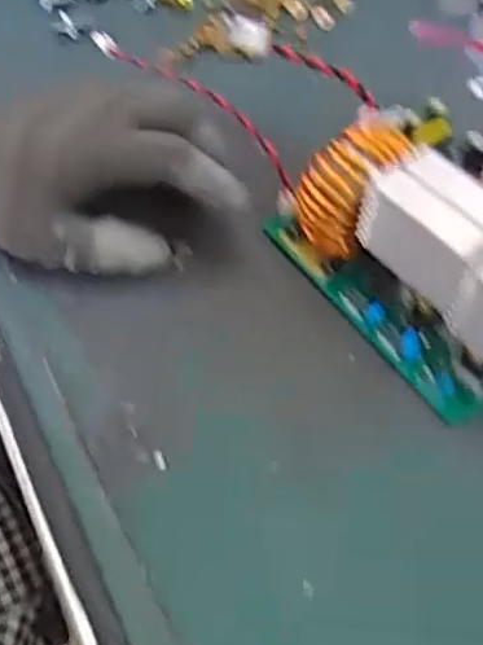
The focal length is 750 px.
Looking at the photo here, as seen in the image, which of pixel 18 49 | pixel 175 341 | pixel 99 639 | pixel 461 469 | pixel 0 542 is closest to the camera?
pixel 99 639

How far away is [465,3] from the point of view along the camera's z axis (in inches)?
18.02

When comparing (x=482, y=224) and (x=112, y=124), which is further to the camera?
(x=112, y=124)

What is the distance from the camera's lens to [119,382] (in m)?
0.320

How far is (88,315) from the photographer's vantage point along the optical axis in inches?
13.18

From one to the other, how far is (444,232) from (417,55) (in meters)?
0.259

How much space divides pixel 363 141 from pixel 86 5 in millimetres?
250

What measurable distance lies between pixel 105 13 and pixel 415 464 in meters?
0.345

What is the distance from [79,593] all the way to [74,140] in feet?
0.601

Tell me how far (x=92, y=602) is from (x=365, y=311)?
158 millimetres

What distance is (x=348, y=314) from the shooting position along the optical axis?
1.090 ft

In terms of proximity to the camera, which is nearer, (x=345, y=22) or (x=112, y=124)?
(x=112, y=124)

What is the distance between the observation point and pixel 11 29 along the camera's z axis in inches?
17.94

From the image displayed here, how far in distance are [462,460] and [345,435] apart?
4.5cm

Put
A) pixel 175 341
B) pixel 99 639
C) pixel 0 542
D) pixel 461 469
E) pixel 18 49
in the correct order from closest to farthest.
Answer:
pixel 99 639, pixel 461 469, pixel 175 341, pixel 18 49, pixel 0 542

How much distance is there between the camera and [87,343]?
32.7 cm

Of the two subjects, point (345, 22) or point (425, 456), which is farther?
point (345, 22)

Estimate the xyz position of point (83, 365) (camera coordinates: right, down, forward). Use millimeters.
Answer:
(-68, 18, 321)

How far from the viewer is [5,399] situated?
31.9 centimetres

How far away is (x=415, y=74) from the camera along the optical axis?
0.496m

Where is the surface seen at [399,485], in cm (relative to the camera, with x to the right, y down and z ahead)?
(5.9, 6.0, 29.7)

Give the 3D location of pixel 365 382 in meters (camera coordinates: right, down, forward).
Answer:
(0.051, 0.024, 0.317)

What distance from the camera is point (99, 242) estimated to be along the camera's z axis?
0.330 meters
